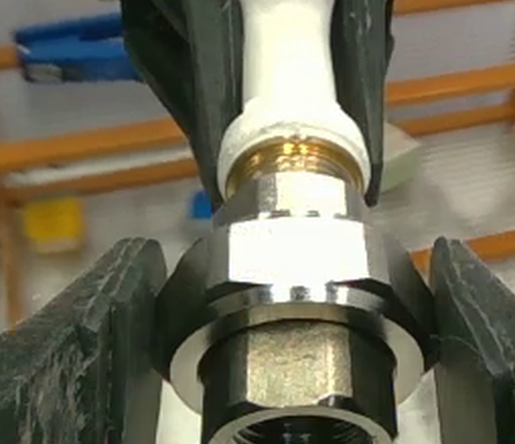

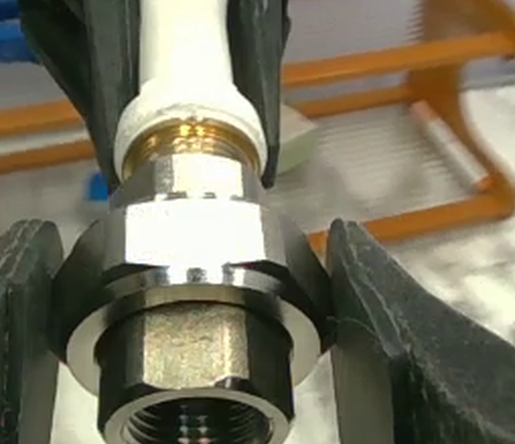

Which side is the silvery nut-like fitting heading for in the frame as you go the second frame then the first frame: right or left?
right
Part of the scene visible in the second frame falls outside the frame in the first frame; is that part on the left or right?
right
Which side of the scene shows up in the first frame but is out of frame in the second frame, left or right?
left
